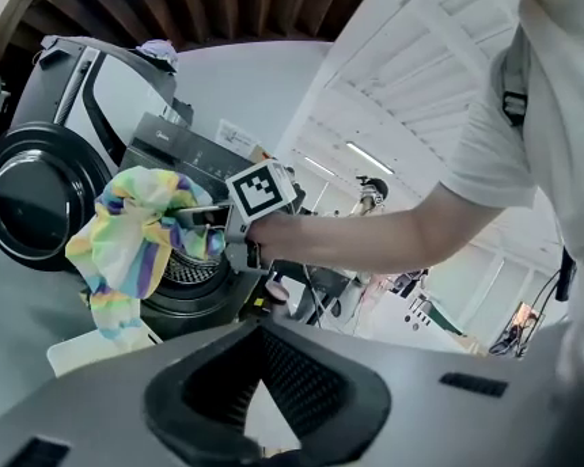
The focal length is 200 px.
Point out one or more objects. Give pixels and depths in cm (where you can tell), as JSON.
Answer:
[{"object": "basket", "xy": [87, 350], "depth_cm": 41.1}, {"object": "round machine door", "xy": [33, 211]}, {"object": "cloth", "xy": [131, 239], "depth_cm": 24.2}, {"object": "drum", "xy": [179, 272], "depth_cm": 67.2}]

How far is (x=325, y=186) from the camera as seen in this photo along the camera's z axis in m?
5.261

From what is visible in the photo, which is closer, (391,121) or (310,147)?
(391,121)

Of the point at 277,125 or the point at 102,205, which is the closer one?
the point at 102,205

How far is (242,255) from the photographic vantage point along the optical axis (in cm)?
29.7

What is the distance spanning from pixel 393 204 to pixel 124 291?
236.79 inches

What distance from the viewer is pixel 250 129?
1.822 metres

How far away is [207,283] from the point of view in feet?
2.219

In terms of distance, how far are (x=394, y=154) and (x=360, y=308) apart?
2.977 meters

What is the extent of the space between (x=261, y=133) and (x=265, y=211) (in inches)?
74.05

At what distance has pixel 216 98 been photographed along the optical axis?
1.632 m

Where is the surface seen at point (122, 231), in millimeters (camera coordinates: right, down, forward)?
(-242, 1, 235)

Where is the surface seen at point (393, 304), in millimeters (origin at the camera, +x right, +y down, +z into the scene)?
(1520, 1062, 2954)

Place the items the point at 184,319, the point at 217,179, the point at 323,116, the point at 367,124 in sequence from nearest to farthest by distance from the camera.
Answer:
1. the point at 217,179
2. the point at 184,319
3. the point at 367,124
4. the point at 323,116

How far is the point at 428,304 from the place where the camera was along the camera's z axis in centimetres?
288.2

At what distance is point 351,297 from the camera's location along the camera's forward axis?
1.684 meters

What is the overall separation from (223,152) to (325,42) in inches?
86.71

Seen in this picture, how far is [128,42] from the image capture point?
3.374 feet
